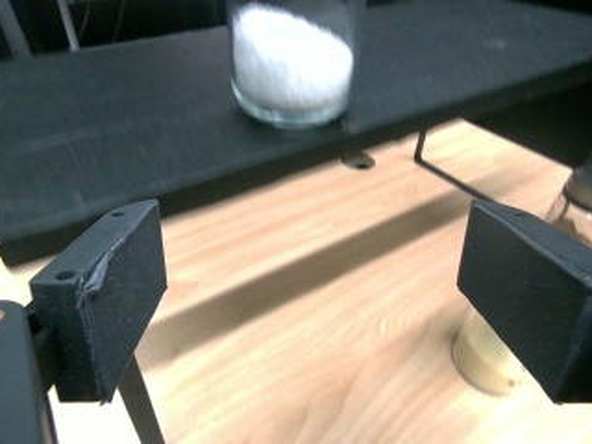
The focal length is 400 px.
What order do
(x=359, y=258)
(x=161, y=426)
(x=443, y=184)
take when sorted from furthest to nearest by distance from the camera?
(x=443, y=184) > (x=359, y=258) > (x=161, y=426)

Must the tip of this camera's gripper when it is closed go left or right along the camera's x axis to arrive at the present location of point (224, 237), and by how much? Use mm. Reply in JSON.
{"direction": "left", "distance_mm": 78}

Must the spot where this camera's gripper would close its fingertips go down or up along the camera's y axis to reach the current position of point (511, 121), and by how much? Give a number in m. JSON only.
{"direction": "up", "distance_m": 0.194}

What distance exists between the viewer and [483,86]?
25.4 cm

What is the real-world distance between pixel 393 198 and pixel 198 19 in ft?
6.25

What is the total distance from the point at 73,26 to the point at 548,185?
186.5 centimetres

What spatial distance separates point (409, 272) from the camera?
0.38 meters

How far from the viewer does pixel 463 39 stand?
0.33 meters

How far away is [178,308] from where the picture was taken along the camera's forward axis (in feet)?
1.10

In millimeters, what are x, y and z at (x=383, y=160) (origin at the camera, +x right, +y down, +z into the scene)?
(117, -83, 545)

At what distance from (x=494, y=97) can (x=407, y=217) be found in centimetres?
20.7

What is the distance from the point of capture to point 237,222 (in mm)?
426

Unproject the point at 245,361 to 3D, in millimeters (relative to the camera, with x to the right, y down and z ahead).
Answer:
(-38, 103, 295)

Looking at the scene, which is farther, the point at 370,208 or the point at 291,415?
the point at 370,208

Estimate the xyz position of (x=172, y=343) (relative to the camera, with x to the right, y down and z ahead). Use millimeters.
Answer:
(-96, 94, 307)

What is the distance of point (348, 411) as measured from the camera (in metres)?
0.27

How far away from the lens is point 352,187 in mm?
488

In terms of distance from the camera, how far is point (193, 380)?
11.06 inches

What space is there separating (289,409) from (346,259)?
0.529 feet

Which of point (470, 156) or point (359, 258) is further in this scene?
point (470, 156)

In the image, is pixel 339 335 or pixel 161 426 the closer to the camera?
pixel 161 426

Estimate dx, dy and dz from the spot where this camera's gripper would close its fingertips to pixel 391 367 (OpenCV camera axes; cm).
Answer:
(6.5, 10.0, 18.5)

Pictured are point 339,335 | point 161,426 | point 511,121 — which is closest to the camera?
point 161,426

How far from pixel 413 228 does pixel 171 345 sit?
27.0 centimetres

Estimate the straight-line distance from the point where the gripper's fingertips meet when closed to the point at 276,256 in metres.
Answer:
0.28

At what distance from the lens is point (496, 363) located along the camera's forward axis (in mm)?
279

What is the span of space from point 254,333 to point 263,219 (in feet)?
0.49
